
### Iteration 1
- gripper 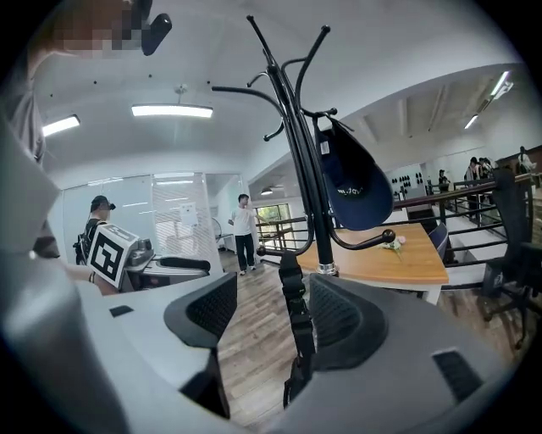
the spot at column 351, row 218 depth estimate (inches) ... 10
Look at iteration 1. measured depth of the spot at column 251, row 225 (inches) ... 118
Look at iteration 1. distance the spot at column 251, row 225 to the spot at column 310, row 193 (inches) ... 111

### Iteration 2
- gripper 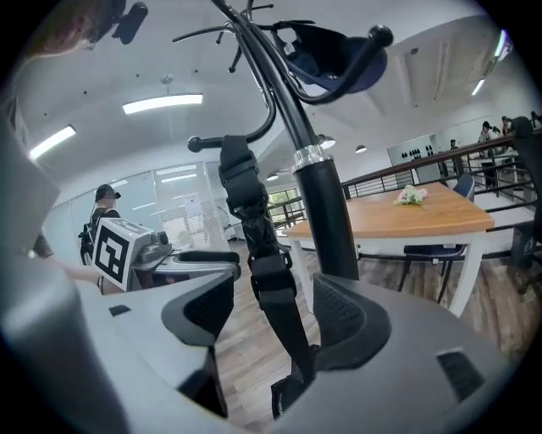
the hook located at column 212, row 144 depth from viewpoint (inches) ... 6
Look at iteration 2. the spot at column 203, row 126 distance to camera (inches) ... 94
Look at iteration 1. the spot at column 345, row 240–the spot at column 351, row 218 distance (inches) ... 39
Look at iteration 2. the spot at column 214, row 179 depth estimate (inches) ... 112
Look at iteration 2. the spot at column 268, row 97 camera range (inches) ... 5
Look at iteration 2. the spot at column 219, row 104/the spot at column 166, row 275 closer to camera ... spot at column 166, row 275
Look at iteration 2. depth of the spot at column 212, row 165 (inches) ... 108
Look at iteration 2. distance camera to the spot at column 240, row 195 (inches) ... 5
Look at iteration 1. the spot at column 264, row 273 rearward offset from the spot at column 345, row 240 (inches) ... 57
